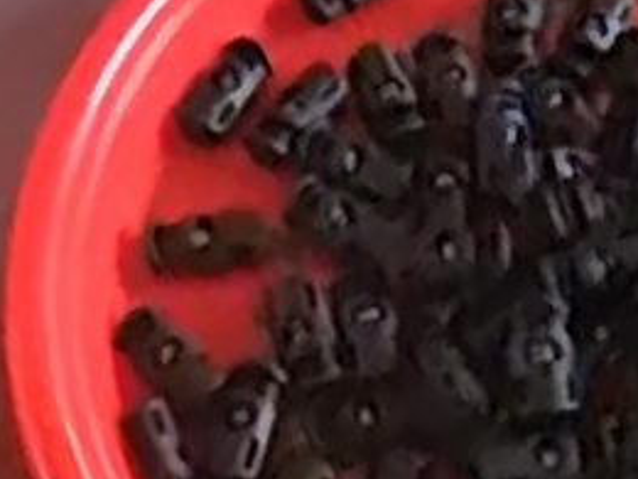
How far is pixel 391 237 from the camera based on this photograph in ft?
1.275

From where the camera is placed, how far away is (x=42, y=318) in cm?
36.3

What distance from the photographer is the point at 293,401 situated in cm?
36.9

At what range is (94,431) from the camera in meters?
0.358

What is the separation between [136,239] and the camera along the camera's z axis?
0.397 meters

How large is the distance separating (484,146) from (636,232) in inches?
1.64

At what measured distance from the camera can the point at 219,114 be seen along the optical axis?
0.407m

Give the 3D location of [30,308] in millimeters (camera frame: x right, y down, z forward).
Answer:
(-60, 14, 362)

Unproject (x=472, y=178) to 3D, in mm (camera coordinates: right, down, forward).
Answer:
(35, -14, 392)

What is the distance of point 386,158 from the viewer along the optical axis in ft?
1.308

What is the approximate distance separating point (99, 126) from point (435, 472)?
0.108 meters

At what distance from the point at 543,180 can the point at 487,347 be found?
4.1 centimetres

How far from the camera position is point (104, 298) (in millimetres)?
384

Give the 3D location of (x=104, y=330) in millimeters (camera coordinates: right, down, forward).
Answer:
(-47, 20, 381)

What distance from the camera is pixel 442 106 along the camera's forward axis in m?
0.405

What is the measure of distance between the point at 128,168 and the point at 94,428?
0.219 feet
